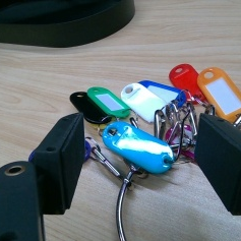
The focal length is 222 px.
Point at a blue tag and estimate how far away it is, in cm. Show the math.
Position in the image: (138, 147)
Opposite edges: (103, 130), (171, 164)
Size in pixels = sqrt((171 - 103)^2 + (164 - 130)^2) = 76 px
Real size: about 4.8 cm
Depth = focal length * real size / size in pixels = 222 * 4.8 / 76 = 14.0 cm
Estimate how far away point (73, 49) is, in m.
0.27
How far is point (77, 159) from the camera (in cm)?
9.2
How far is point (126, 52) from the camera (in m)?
0.24
